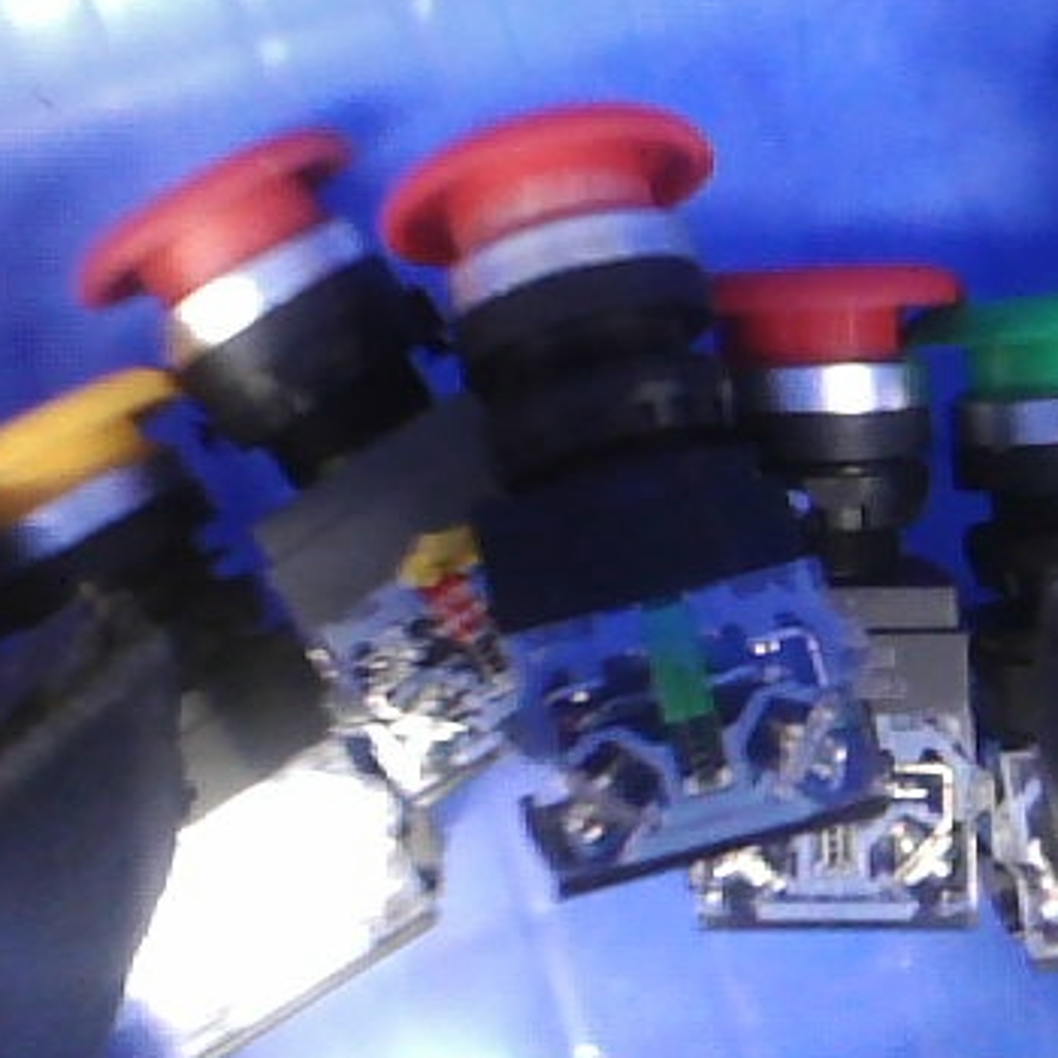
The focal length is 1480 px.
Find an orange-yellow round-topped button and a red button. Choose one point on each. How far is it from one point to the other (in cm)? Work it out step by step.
Orange-yellow round-topped button: at (31, 460), depth ≈ 17.1 cm
Red button: at (563, 161), depth ≈ 16.0 cm
Gap in the image plane ≈ 7.0 cm
Depth gap = 17.1 - 16.0 = 1.1 cm
Total distance = sqrt(gap in the image plane^2 + depth gap^2) = sqrt(7.0^2 + 1.1^2) = 7.1 cm
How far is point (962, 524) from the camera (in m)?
0.197
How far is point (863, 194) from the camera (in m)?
0.204
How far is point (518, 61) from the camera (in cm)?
20.6
